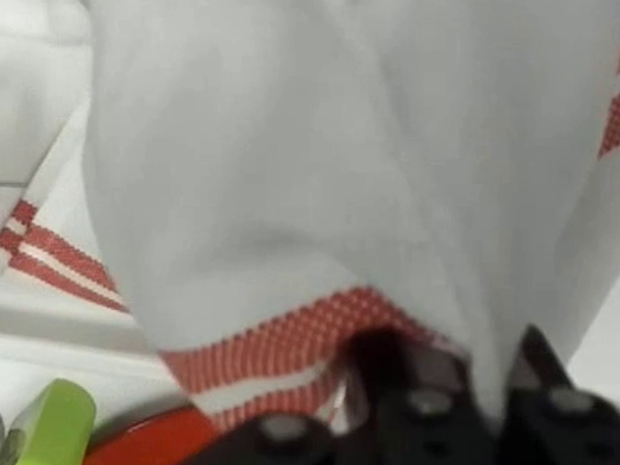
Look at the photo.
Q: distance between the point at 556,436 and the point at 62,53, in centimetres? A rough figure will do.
37 cm
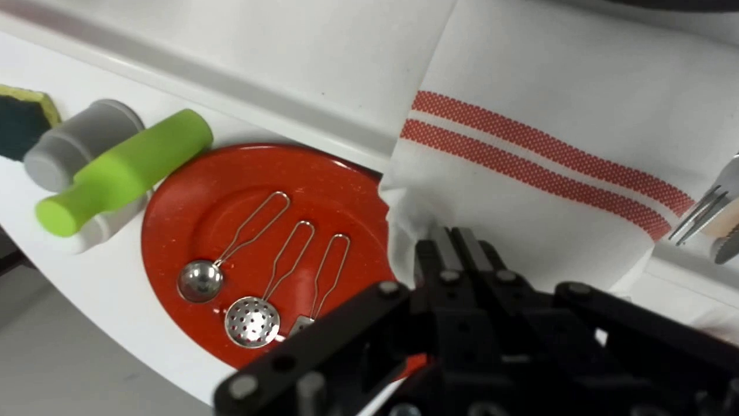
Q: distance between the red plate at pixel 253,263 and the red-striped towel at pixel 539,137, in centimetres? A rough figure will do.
25 cm
